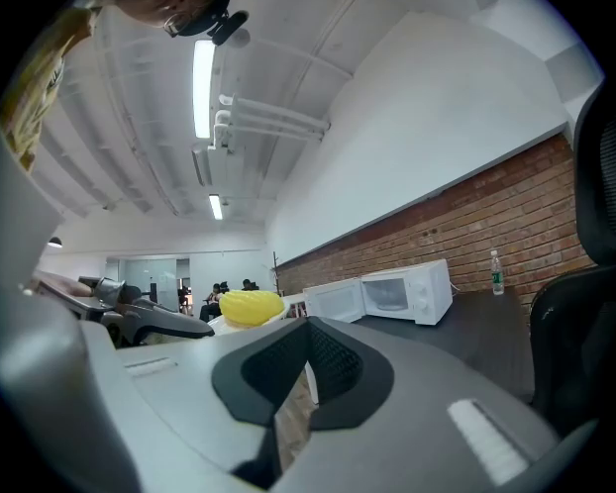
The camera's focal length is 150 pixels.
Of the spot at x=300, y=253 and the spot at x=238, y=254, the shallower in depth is the spot at x=300, y=253.
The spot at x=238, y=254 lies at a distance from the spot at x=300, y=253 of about 9.3 feet.
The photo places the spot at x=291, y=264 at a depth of 10.9 feet.
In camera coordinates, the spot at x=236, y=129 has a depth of 4.5 feet.
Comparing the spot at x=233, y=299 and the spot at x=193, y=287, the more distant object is the spot at x=193, y=287.
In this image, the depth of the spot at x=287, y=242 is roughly 10.0 feet.
